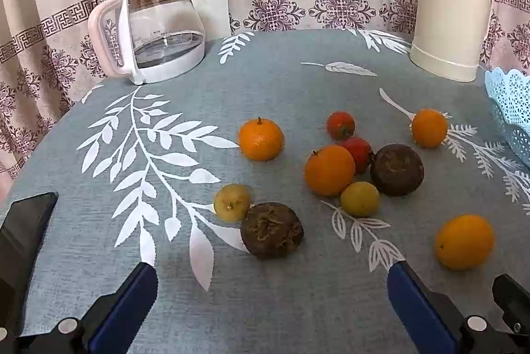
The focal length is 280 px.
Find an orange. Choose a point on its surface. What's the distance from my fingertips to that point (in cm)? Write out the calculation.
Where the fingertips would meet: pixel (270, 259), depth ≈ 13.1 cm
Orange: pixel (259, 137), depth ≈ 24.1 cm
Forward = object depth - fingertip depth = 24.1 - 13.1 = 11.0 cm
Right of the fingertips ≈ -1.0 cm
Down from the fingertips ≈ -7.5 cm
Distance = √(forward² + right² + down²) = √(11.0² + (-1.0)² + (-7.5)²) = 13.4 cm
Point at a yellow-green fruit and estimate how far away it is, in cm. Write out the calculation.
Position in the image: (359, 200)
Edge pixels: (340, 199), (379, 199)
Apparent span = 379 - 340 = 39 px
Physical span ≈ 2.9 cm
Distance from the camera = focal length · physical span / apparent span = 280 · 2.9 / 39 = 20.8 cm
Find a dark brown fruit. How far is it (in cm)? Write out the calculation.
Position in the image: (272, 232)
Edge pixels: (240, 230), (303, 230)
Apparent span = 303 - 240 = 63 px
Physical span ≈ 4.1 cm
Distance from the camera = focal length · physical span / apparent span = 280 · 4.1 / 63 = 18.2 cm
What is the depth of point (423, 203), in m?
0.20
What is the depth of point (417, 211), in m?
0.20
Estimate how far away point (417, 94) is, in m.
0.32
